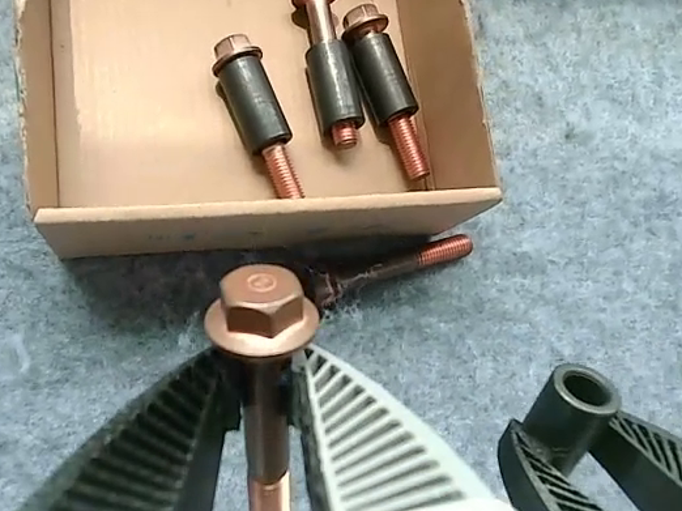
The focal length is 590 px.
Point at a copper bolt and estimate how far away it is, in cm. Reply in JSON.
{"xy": [447, 250], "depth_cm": 24.2}
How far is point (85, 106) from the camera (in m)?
0.227
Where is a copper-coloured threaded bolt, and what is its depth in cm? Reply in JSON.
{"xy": [404, 135], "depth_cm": 24.2}
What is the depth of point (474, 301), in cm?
24.7
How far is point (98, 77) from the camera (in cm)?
23.0
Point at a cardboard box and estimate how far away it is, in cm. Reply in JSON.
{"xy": [140, 167], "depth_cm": 22.6}
